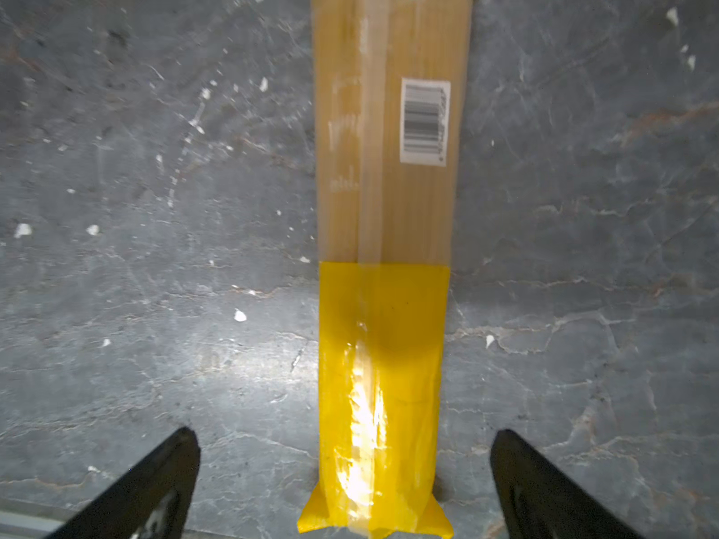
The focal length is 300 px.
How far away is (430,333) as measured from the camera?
6.10 inches

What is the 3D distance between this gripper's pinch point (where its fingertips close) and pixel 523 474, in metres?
0.048

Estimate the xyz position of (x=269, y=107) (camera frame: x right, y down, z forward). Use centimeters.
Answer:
(-5.5, -9.1, 17.9)

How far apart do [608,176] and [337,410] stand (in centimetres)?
19.2

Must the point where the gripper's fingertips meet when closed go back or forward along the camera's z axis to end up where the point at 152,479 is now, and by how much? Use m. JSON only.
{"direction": "back", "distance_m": 0.026}

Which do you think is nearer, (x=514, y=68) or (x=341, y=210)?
(x=341, y=210)

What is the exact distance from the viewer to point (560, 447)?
19.2 cm

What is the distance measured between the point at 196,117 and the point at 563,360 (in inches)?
10.37

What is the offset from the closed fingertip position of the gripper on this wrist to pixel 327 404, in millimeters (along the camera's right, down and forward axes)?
(-15, 16, 65)

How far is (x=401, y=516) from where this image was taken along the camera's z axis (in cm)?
15.4

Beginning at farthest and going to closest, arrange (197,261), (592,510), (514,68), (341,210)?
1. (197,261)
2. (514,68)
3. (341,210)
4. (592,510)

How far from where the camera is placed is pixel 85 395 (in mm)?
207

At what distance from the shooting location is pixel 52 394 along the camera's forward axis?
0.683 ft

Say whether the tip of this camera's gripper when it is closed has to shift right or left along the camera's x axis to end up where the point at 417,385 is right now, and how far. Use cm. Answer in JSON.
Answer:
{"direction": "right", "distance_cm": 3.2}

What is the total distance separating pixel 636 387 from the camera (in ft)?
0.610

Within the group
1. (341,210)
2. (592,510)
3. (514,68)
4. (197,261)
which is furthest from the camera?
(197,261)

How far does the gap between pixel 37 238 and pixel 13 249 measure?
21mm

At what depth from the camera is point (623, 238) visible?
17.8cm

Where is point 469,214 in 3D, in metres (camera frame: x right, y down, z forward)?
(0.064, -0.030, 0.180)

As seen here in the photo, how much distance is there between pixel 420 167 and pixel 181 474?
143 mm

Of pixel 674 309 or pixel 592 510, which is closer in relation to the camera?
pixel 592 510

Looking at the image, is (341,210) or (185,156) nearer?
(341,210)

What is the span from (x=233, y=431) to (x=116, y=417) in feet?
0.284

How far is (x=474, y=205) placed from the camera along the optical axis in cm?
18.0

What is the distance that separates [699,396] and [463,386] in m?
0.135

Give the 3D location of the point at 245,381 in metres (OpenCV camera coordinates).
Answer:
(-0.076, 0.069, 0.198)

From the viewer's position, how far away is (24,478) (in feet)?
0.711
